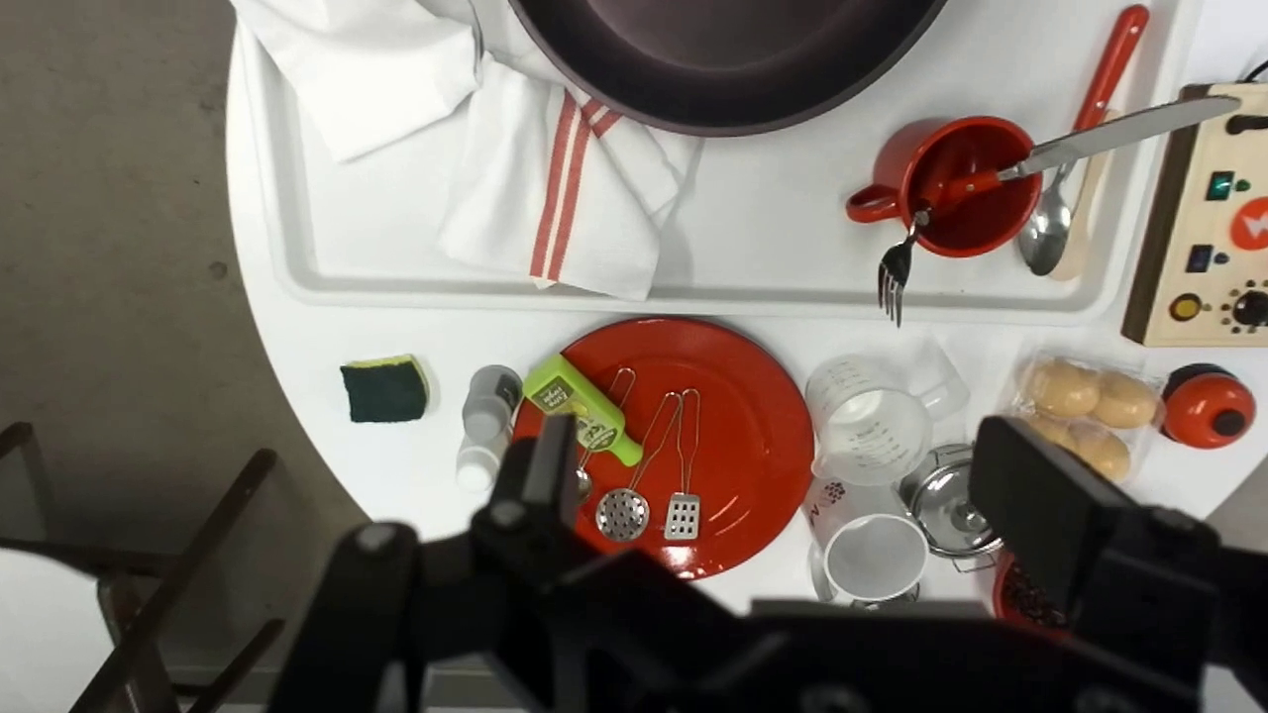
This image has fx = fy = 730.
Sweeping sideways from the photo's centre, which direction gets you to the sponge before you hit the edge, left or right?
left
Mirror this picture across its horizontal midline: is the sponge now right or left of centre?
left
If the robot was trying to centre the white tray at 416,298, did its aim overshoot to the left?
no
